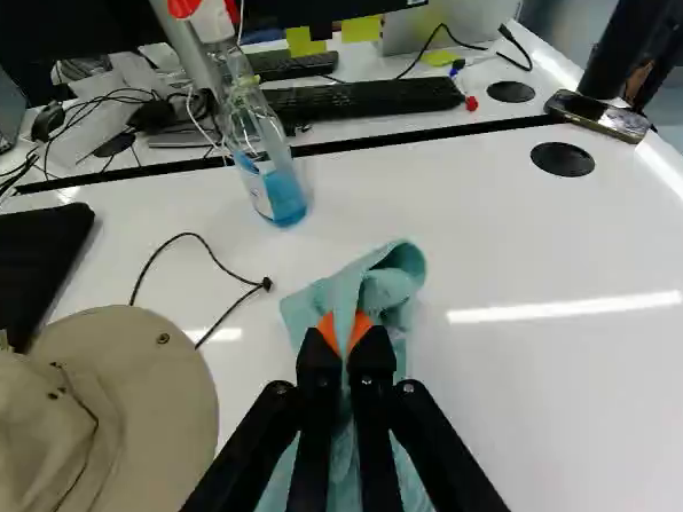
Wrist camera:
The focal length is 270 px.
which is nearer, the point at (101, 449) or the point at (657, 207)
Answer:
The point at (101, 449).
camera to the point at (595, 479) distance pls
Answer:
197 mm.
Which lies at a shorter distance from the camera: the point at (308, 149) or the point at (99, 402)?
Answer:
The point at (99, 402).
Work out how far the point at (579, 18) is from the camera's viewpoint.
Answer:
1553 mm.
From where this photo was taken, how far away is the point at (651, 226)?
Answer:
339 mm.
